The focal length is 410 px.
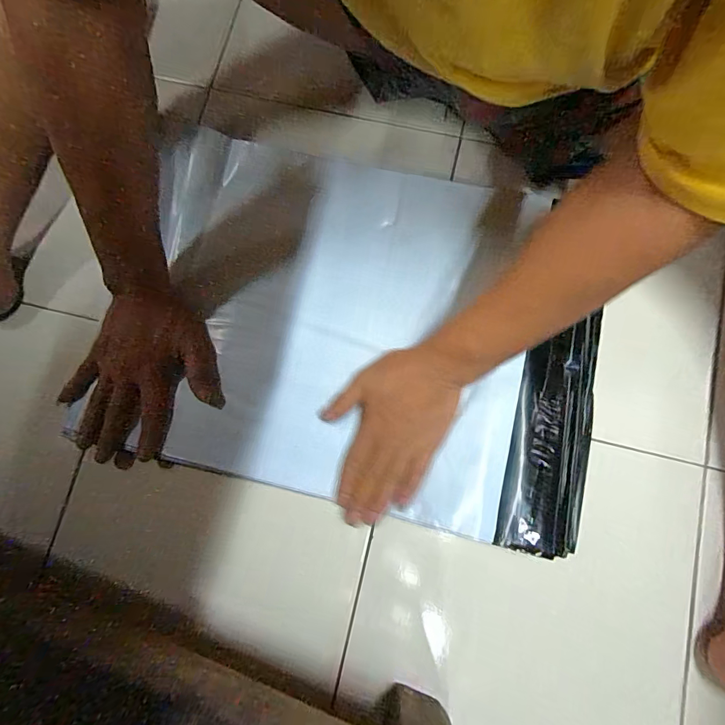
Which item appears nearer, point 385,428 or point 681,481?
point 385,428

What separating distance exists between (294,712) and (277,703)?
0.053 feet

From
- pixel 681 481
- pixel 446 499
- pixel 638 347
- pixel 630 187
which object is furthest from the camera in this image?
pixel 638 347

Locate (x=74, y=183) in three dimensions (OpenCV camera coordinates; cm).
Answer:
(-31.7, -19.7, 45.4)

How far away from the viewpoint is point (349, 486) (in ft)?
1.261

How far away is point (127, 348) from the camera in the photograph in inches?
15.93

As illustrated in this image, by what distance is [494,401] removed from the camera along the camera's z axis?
39.2cm

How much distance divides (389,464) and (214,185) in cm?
34.9

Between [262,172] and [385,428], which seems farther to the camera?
[262,172]

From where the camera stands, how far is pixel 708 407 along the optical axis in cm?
41.0

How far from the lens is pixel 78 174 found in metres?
0.458

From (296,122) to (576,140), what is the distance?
0.295m

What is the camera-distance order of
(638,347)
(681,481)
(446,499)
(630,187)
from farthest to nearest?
(638,347) → (681,481) → (446,499) → (630,187)

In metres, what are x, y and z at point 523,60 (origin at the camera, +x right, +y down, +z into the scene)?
(0.095, -0.179, 0.244)

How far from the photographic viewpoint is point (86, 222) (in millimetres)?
473

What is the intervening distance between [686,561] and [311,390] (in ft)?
1.303

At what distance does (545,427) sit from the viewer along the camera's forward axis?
14.88 inches

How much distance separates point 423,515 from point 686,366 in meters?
0.322

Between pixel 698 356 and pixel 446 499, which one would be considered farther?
pixel 698 356

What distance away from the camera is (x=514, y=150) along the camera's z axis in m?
0.439

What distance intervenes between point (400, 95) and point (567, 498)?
1.498 ft

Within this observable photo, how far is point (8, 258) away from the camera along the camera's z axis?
42.7 cm

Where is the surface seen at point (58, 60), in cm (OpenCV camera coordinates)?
(-31.4, -31.2, 42.7)
